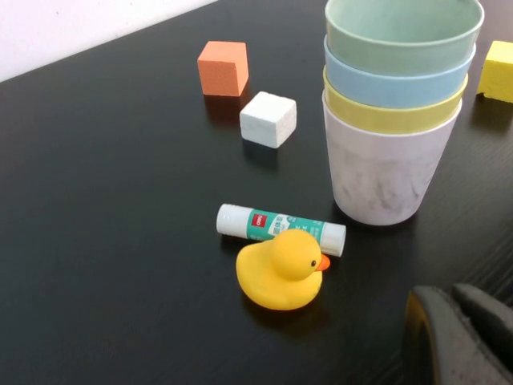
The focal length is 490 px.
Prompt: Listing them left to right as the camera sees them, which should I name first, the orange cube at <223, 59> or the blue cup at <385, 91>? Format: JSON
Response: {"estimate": "the orange cube"}

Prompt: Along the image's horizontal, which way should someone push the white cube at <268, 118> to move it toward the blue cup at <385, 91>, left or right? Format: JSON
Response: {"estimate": "right"}

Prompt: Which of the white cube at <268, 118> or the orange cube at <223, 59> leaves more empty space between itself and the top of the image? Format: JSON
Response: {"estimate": "the white cube"}

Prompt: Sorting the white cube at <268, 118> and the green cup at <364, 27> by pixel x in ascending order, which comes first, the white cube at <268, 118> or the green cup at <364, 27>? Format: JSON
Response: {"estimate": "the white cube"}

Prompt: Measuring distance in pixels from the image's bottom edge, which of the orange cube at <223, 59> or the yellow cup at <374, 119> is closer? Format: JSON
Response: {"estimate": "the yellow cup"}

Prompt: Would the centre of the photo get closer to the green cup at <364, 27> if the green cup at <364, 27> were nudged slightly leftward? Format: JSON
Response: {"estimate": "yes"}

